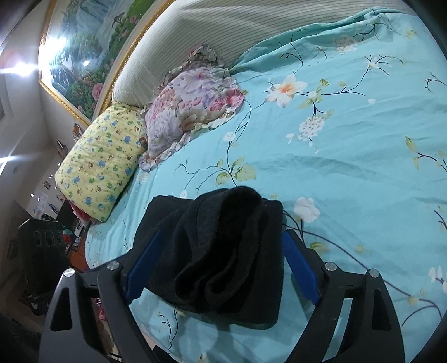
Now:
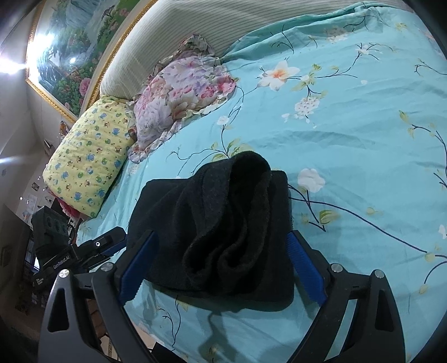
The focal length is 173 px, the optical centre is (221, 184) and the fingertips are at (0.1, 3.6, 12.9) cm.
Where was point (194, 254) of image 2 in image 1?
[184, 279]
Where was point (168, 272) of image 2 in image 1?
[164, 287]
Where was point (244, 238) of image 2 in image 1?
[232, 266]
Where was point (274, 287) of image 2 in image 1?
[257, 310]
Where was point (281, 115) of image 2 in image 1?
[285, 135]
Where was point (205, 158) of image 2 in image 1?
[210, 175]
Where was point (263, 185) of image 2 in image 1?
[254, 218]
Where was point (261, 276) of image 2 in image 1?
[246, 300]
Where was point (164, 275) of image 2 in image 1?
[161, 290]
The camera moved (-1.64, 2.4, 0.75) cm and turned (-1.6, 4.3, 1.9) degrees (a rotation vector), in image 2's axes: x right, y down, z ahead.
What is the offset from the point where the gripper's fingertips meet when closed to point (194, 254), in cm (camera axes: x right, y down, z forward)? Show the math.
In image 1: (184, 279)
Lens distortion: too large to triangulate
Depth by eye ≈ 11.3 cm
Right of the camera ≈ -2.0 cm
Down from the camera ≈ 5.0 cm
From the fingertips = (right, down, depth) − fingertips = (-2.0, 5.0, 11.3) − (0.1, 3.6, 12.9) = (-2.1, 1.4, -1.6) cm
Between the fingers? maybe
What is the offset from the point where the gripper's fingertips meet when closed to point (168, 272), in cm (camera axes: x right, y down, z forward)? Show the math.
In image 1: (164, 287)
Lens distortion: too large to triangulate
Depth by eye ≈ 16.0 cm
Right of the camera ≈ -5.7 cm
Down from the camera ≈ 9.4 cm
From the fingertips = (right, down, depth) − fingertips = (-5.7, 9.4, 16.0) − (0.1, 3.6, 12.9) = (-5.8, 5.8, 3.1) cm
Between the fingers? no
